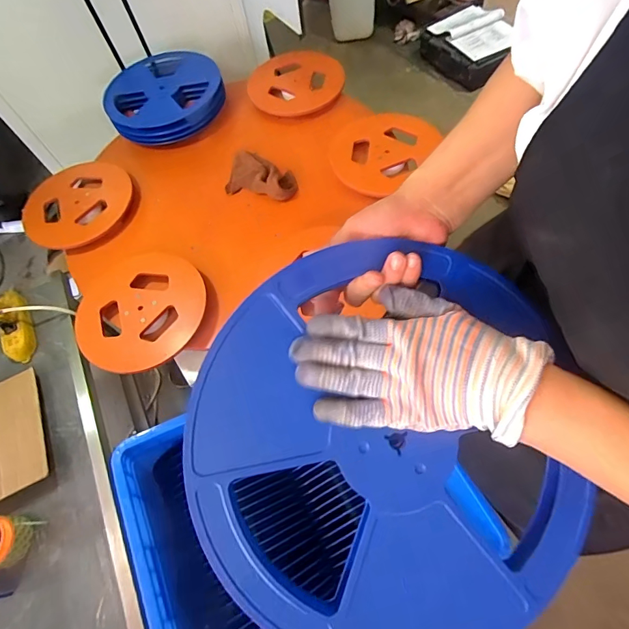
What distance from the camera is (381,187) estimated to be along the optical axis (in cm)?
92.0

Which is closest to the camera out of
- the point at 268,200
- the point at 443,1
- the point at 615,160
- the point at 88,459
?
the point at 615,160

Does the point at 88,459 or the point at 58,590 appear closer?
the point at 58,590

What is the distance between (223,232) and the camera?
36.87 inches

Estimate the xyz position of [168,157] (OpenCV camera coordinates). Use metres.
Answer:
(-0.402, -0.432, 1.084)

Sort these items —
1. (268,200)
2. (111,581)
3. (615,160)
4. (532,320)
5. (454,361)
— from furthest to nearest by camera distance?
(268,200)
(111,581)
(532,320)
(454,361)
(615,160)

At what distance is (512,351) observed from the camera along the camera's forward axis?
27.6 cm

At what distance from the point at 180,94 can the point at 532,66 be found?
3.497 feet

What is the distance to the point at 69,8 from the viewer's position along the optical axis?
1142 mm

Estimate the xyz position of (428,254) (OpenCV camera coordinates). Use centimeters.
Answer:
(9.5, -5.0, 32.9)

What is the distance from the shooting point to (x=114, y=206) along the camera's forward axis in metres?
1.005

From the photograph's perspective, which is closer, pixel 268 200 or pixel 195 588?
pixel 195 588

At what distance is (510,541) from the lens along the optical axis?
68.2 centimetres

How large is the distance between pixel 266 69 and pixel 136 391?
106.4cm

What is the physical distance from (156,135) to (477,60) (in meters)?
1.476

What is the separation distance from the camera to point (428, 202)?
33.5cm

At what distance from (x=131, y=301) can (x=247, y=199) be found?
1.219 feet

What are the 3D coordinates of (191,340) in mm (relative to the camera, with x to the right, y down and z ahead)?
(-250, 53, 796)

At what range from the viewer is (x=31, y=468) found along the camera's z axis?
0.734 m

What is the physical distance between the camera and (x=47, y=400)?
0.840 metres

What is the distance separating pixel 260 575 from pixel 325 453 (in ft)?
0.326

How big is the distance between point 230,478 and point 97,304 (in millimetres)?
694

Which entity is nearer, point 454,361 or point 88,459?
point 454,361
